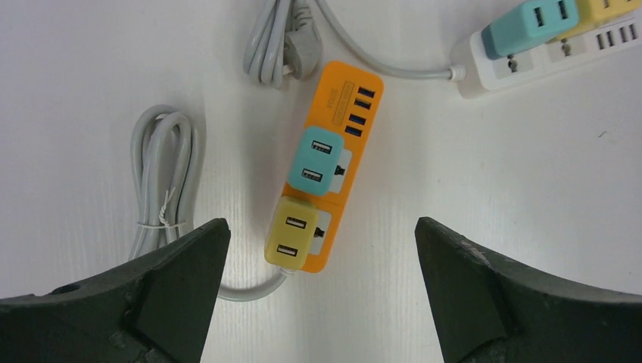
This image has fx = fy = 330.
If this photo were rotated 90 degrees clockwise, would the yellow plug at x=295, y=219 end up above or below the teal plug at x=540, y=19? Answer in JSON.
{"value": "above"}
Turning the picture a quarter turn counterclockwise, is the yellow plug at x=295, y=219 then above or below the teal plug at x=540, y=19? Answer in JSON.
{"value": "below"}
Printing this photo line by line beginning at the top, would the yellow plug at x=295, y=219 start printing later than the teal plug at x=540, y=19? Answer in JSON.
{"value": "yes"}
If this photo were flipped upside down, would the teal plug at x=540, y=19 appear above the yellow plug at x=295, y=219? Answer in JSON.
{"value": "no"}
